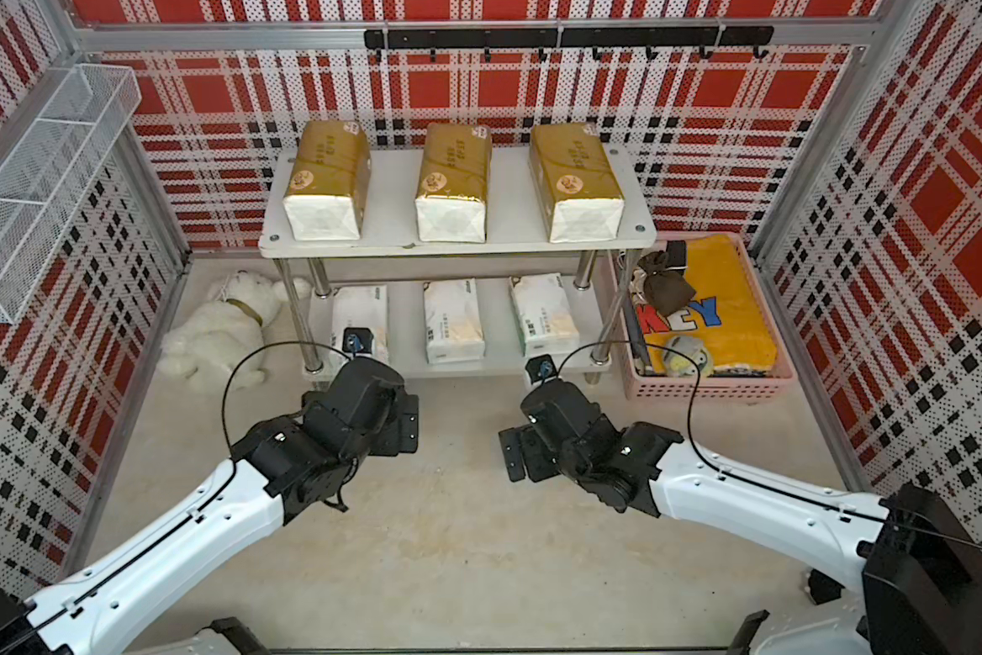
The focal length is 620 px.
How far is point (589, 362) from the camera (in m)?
0.99
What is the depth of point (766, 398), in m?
0.99
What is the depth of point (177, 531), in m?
0.47
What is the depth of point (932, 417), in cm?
85.1
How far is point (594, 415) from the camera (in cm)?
65.2
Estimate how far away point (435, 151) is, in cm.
77.7
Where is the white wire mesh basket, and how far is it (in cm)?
(18, 219), 74.7 cm
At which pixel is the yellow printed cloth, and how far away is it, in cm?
(725, 311), 103.4 cm
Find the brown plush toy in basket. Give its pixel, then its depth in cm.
(667, 290), 104.4 cm
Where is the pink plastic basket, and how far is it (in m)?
(695, 324), 1.023 m
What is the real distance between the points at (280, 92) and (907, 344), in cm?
103.6
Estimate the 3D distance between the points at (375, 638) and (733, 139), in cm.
99.0
